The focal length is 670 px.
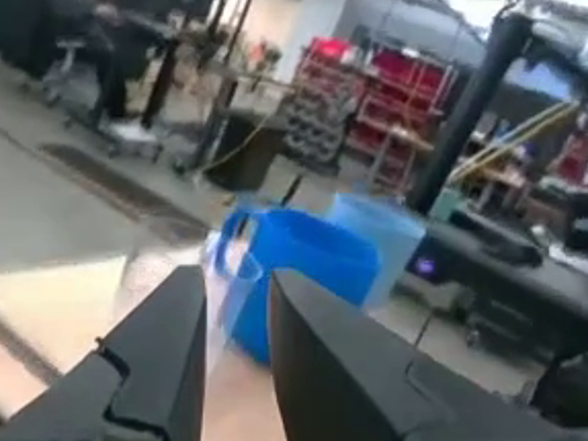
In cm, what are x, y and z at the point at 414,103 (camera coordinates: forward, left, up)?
(446.0, -75.9, 76.3)

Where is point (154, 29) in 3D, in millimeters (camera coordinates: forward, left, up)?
(4338, 944, 1290)

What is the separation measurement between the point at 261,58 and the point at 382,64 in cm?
88.5

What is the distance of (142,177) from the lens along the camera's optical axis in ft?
11.12

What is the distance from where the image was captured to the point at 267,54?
4.79m

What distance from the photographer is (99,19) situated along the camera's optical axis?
4.36 metres

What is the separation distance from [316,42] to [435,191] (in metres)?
3.41

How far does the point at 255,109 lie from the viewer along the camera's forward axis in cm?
442.9

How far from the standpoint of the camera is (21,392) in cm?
31.8

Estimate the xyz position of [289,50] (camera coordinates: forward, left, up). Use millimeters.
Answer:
(4784, 43, 1227)

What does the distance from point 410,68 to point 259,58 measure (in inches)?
42.40

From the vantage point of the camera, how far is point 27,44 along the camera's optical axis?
4.75 m

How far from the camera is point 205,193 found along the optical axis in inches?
139.37

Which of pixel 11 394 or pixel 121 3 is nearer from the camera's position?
pixel 11 394

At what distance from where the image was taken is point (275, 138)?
419.5cm

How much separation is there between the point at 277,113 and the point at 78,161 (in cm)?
163.5

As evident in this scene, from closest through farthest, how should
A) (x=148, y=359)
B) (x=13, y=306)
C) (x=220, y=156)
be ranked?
(x=148, y=359) → (x=13, y=306) → (x=220, y=156)

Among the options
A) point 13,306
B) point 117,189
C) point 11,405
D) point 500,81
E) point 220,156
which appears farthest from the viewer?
point 220,156

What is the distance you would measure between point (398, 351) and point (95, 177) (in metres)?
3.22

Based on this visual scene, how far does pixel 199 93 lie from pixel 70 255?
2.35m

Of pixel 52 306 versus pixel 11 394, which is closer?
pixel 11 394

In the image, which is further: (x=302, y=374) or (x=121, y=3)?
(x=121, y=3)

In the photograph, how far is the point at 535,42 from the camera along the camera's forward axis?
1.26 metres
